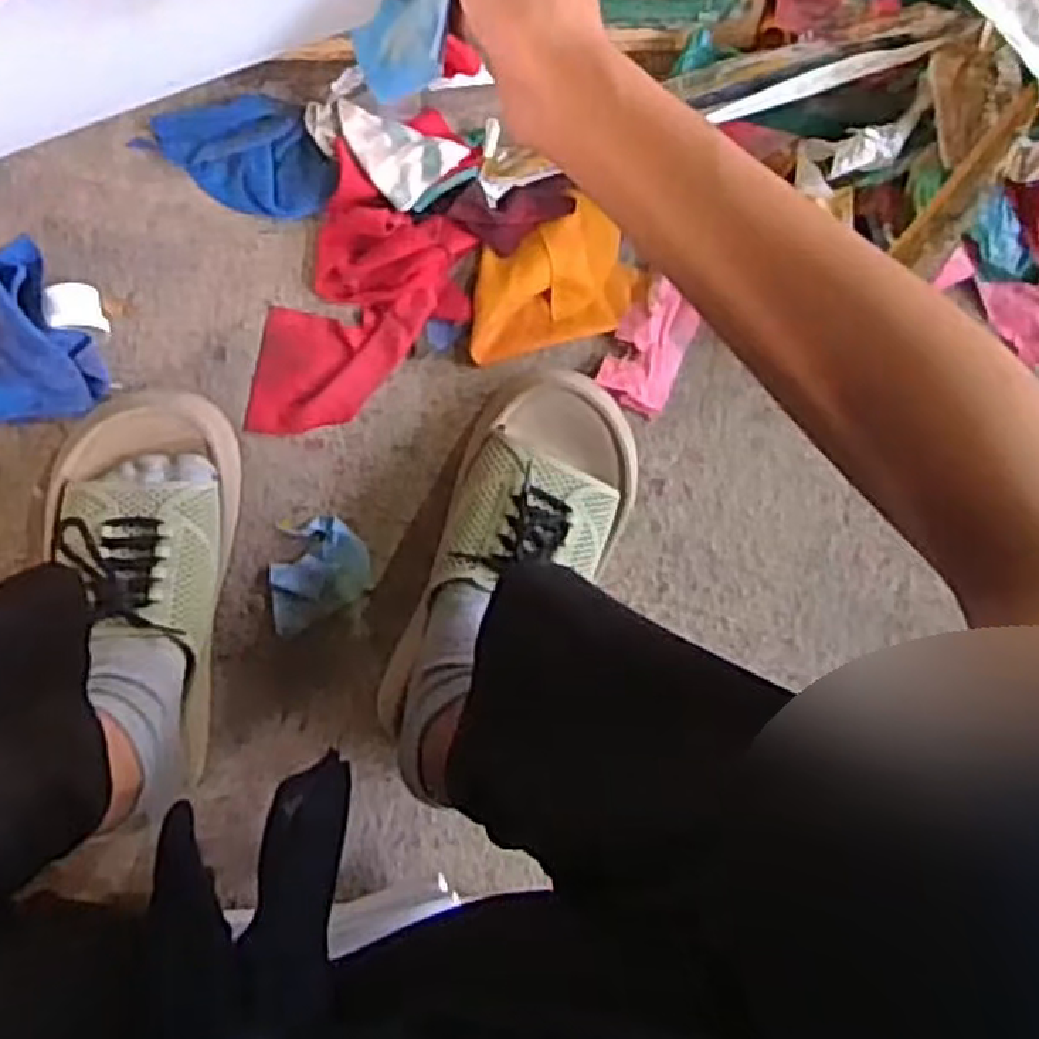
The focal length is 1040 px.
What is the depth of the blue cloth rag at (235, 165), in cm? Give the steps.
Edge pixels: (161, 113), (313, 217)
Actual size ≈ 10.8 cm
Size in pixels = sqrt((313 - 161)^2 + (217 - 113)^2) = 184 px
Depth = focal length * actual size / size in pixels = 1040 * 10.8 / 184 = 61.0 cm
